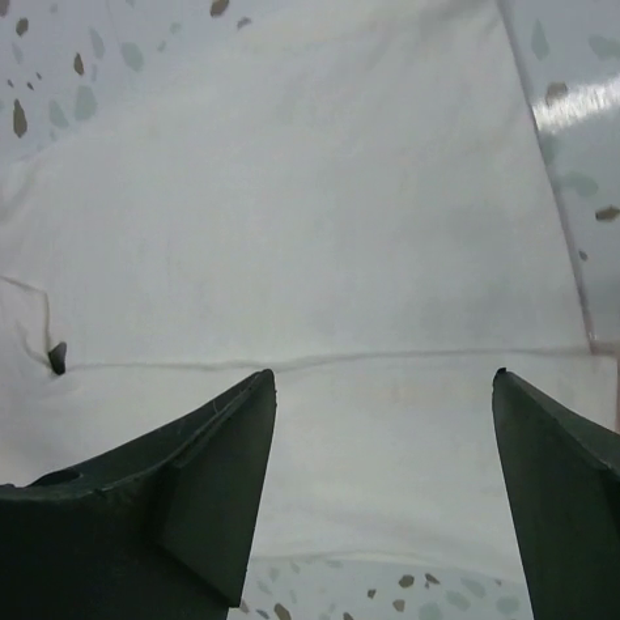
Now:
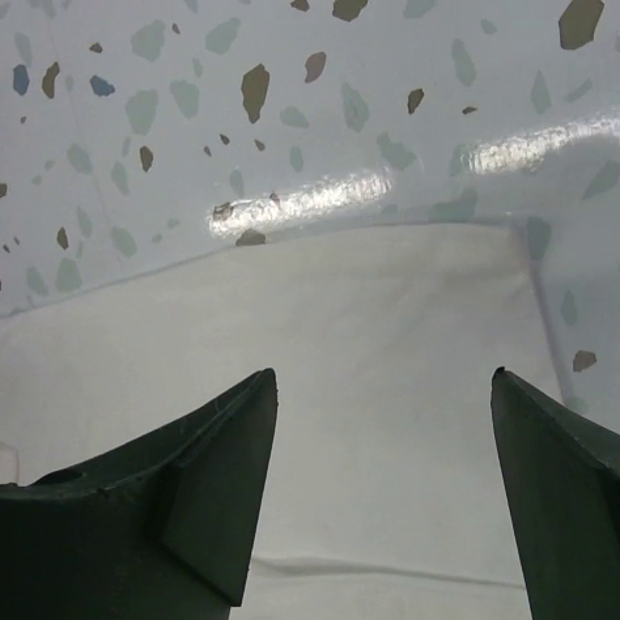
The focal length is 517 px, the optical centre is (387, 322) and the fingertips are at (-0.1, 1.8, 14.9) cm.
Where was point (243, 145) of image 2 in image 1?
out of view
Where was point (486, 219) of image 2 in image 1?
out of view
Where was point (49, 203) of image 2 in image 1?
[64, 30]
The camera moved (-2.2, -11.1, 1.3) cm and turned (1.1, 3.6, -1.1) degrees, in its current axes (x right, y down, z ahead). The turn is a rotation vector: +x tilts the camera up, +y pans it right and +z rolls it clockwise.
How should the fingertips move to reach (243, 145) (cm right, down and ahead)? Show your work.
Match in image 1: out of view, so can't triangulate
Depth by eye ≈ 24.3 cm
Right of the camera = (x − centre x) × depth / focal length = (243 − 387) × 24.3 / 517 = -6.8 cm
Down from the camera = (y − centre y) × depth / focal length = (145 − 322) × 24.3 / 517 = -8.3 cm
From the fingertips = (right, down, depth) − fingertips = (-6.8, -8.3, 24.3) − (-0.1, 1.8, 14.9) = (-6.7, -10.1, 9.4) cm
If I closed now, would that point be between the fingertips? no
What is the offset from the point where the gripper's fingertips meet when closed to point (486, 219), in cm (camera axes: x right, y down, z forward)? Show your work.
Match in image 1: out of view, so can't triangulate
Depth by eye ≈ 21.6 cm
Right of the camera = (x − centre x) × depth / focal length = (486 − 387) × 21.6 / 517 = 4.1 cm
Down from the camera = (y − centre y) × depth / focal length = (219 − 322) × 21.6 / 517 = -4.3 cm
From the fingertips = (right, down, depth) − fingertips = (4.1, -4.3, 21.6) − (-0.1, 1.8, 14.9) = (4.2, -6.1, 6.7) cm
If I closed now, would that point be between the fingertips? no
